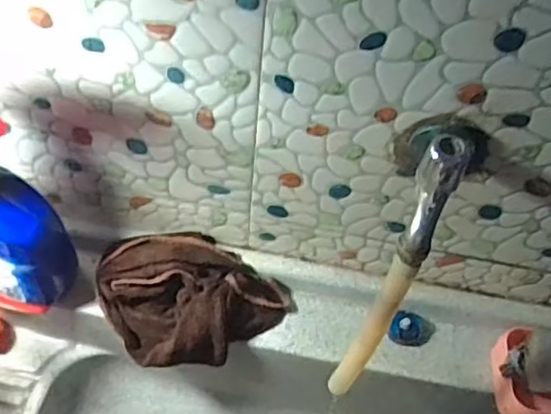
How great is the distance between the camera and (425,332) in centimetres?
59.7

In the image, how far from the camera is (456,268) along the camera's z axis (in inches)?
22.55

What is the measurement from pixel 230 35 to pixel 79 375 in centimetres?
43.1

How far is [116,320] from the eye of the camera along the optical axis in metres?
0.574

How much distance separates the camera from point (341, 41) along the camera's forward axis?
1.293 feet

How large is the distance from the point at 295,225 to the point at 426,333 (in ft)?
0.571

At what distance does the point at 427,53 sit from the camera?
39.0 centimetres

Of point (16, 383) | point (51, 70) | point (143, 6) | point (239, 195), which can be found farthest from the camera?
point (16, 383)

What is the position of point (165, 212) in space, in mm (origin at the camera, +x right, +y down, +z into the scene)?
(-107, 6, 580)

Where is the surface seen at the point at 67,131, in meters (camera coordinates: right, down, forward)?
(-0.178, -0.064, 0.515)

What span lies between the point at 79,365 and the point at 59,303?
106 millimetres

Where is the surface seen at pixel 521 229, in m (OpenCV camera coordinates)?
(0.207, 0.020, 0.512)

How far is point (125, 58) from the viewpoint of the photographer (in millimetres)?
438

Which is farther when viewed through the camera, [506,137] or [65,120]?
[65,120]

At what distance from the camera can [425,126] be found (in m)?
0.438

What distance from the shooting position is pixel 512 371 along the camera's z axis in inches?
21.27

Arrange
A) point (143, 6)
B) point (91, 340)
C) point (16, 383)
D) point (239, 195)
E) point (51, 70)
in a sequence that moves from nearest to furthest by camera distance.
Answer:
point (143, 6)
point (51, 70)
point (239, 195)
point (16, 383)
point (91, 340)

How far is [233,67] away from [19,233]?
0.233m

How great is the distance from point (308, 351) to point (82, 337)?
0.874 ft

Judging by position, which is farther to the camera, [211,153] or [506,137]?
[211,153]

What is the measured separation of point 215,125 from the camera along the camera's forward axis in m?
0.476

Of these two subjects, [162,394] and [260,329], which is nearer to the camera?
[260,329]

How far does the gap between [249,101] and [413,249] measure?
0.526 ft
